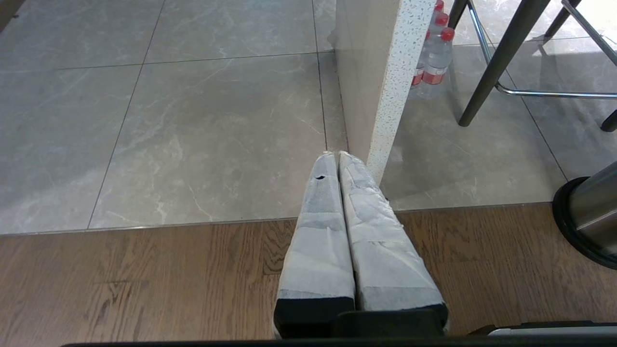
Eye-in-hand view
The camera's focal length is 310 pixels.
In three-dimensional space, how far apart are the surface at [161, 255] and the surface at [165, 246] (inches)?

0.9 inches

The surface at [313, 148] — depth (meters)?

0.888 meters

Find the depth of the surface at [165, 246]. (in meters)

0.750 meters

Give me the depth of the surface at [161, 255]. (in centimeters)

74.0 centimeters

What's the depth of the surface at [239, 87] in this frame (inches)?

40.2 inches

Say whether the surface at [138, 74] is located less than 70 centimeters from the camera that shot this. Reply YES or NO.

NO

